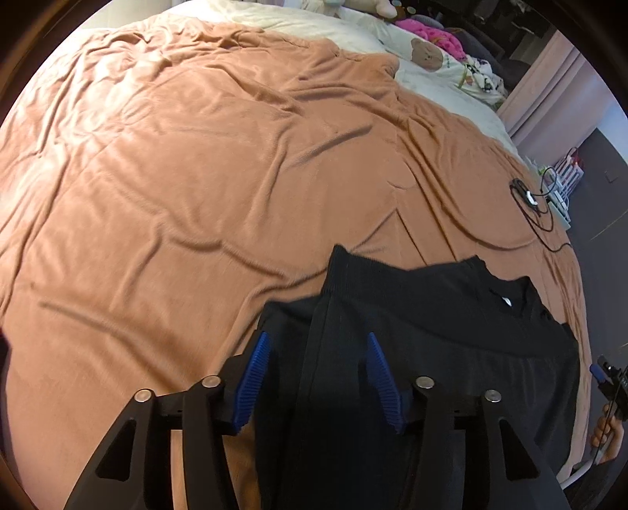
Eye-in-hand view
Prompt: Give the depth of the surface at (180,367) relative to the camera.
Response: Roughly 125 mm.

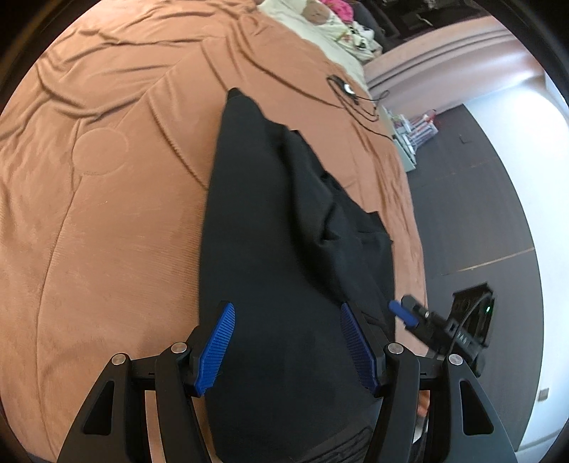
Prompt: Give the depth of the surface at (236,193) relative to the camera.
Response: Roughly 178 mm.

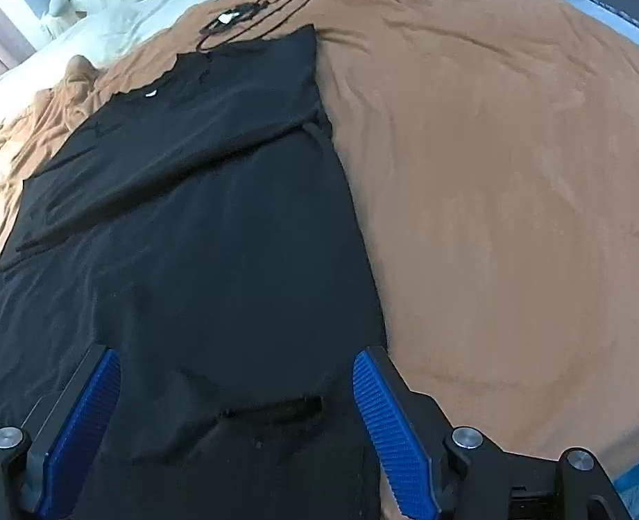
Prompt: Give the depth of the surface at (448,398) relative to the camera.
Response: Roughly 225 mm.

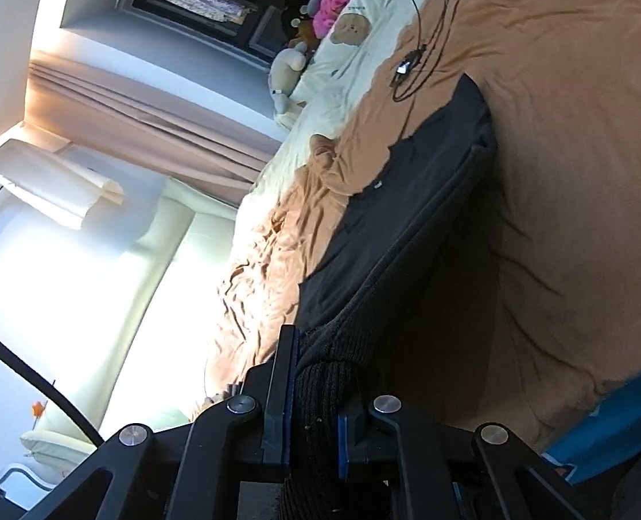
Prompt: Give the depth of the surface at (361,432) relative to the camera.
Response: Roughly 77 mm.

